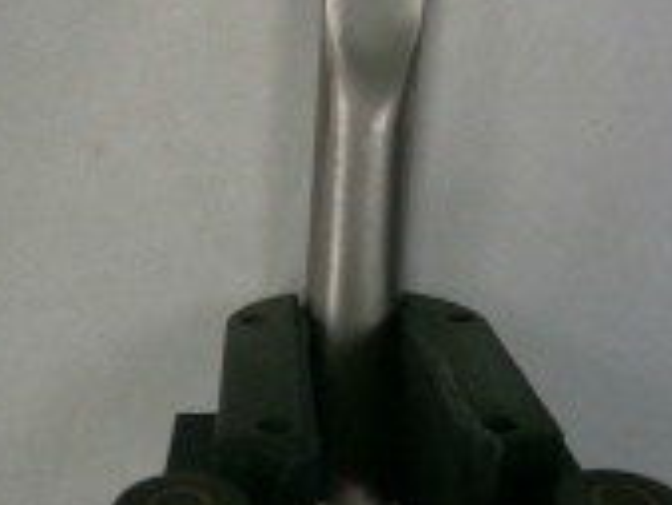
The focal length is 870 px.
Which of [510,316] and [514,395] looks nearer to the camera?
[514,395]

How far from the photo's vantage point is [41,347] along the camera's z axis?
108 millimetres

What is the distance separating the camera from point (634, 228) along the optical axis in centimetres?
11.1

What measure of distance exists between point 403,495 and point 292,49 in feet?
0.18

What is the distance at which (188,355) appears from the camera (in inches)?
4.29

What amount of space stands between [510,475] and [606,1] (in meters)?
0.07

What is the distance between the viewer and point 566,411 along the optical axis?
112mm

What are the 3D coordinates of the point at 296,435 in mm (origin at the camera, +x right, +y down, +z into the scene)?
(-3, 15, 70)

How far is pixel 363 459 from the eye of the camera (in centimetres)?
9.1

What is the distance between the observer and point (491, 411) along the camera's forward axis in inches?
2.85

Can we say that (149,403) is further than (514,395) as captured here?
Yes

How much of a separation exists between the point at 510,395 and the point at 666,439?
0.05 m

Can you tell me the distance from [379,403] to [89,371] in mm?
40

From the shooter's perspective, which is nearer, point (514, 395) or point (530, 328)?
point (514, 395)

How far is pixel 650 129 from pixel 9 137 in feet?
0.26

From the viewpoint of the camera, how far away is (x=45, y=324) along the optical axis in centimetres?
10.8

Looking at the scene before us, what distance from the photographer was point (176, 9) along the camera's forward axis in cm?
10.7

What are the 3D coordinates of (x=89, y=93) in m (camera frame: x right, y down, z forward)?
(-0.031, -0.020, 0.107)

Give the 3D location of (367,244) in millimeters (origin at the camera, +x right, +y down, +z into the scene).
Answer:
(3, -1, 94)

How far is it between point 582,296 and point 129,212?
2.29 inches

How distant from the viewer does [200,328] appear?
4.29 inches
